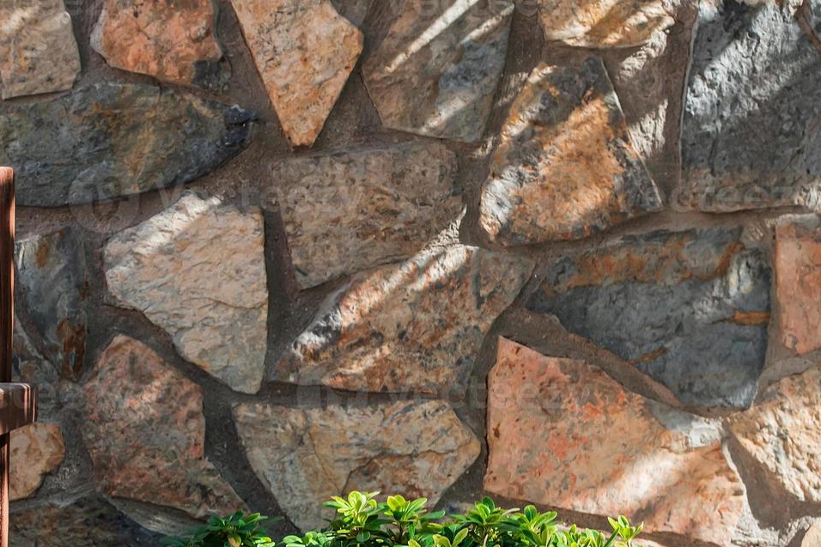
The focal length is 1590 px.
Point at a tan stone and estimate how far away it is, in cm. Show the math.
Location: (604, 448)
Edges: (490, 399), (743, 509)
Size in the image = √((743 − 490)² + (509 − 399)²) = 276 px
Actual size ≈ 36.0 cm
Depth = focal length × actual size ÷ size in the image = 1590 × 36.0 ÷ 276 = 207.4 cm
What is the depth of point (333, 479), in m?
2.098
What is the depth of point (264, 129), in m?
2.114
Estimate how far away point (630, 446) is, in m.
2.070
